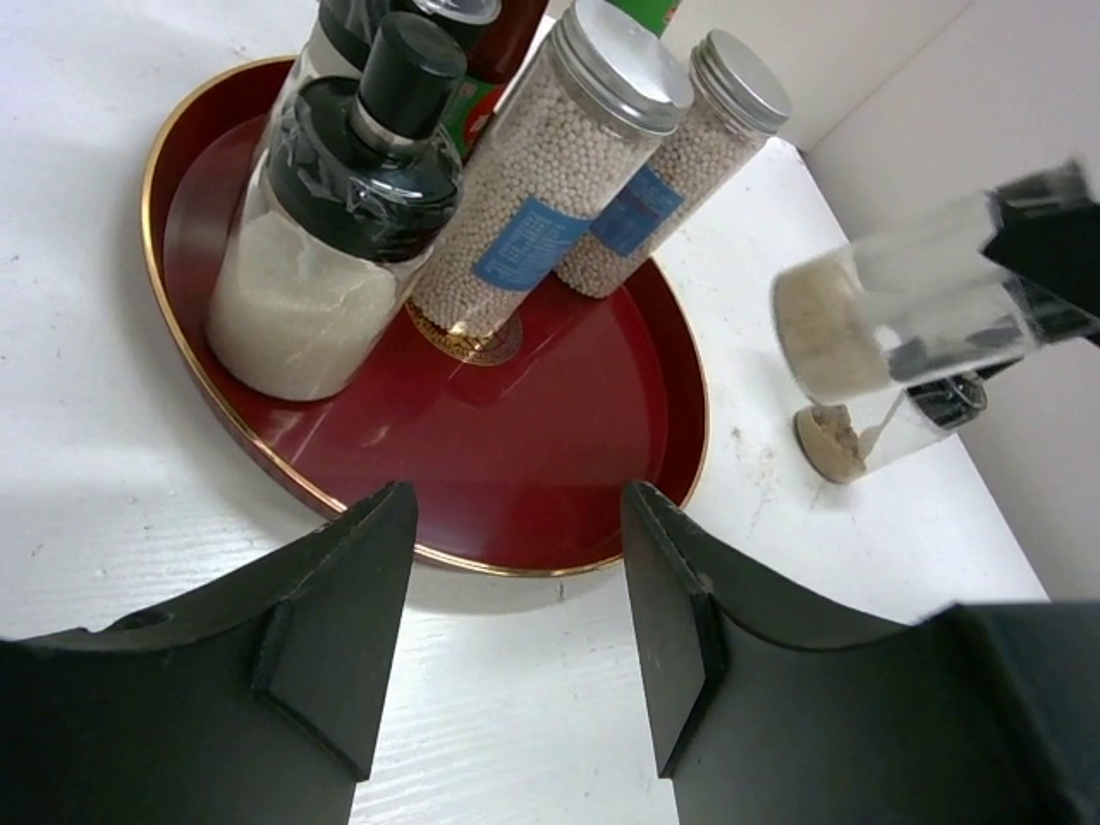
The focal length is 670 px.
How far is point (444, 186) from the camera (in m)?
0.207
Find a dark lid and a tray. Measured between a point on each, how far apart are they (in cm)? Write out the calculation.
Dark lid: at (415, 69), depth ~ 17.5 cm
Tray: at (521, 430), depth ~ 33.1 cm
Offset in the image plane ~ 10.0 cm
Depth offset = 33.1 - 17.5 = 15.6 cm
Total distance = sqrt(offset in the image plane**2 + depth offset**2) = sqrt(10.0**2 + 15.6**2) = 18.5 cm
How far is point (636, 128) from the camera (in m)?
0.244
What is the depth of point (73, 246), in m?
0.251
